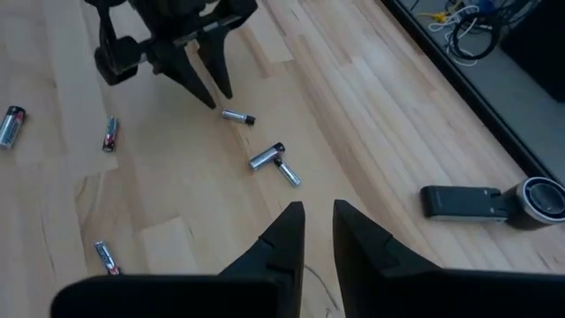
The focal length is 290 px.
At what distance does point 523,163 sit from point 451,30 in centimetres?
202.8

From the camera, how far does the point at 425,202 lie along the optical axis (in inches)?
14.26

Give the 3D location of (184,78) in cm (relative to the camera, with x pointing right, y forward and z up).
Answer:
(-10.9, 31.2, 9.0)

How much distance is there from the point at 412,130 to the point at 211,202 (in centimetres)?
30.7

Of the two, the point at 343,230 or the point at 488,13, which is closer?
the point at 343,230

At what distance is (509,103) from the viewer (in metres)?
1.826

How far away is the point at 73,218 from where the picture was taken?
0.936 ft

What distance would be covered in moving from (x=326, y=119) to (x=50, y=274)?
34.8 cm

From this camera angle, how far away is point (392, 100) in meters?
0.451

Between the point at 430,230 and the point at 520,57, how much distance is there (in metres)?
2.364

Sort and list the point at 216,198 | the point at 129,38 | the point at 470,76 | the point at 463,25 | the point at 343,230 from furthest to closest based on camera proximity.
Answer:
the point at 463,25 → the point at 470,76 → the point at 216,198 → the point at 129,38 → the point at 343,230

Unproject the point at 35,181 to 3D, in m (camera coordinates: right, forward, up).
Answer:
(-0.258, 0.295, -0.022)

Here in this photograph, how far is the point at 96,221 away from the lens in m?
0.288

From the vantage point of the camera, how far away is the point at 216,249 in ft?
0.977

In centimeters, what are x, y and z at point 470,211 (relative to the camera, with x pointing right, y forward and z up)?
(22.6, 34.7, -6.2)

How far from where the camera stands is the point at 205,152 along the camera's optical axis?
347mm

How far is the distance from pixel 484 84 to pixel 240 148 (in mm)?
2091

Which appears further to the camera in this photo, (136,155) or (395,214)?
(395,214)

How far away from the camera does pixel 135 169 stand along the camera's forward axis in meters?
0.321

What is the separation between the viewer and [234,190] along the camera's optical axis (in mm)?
332

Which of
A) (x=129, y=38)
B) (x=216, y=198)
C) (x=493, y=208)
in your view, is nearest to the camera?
(x=129, y=38)

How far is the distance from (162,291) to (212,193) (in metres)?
0.297

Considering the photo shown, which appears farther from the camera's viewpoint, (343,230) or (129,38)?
(129,38)
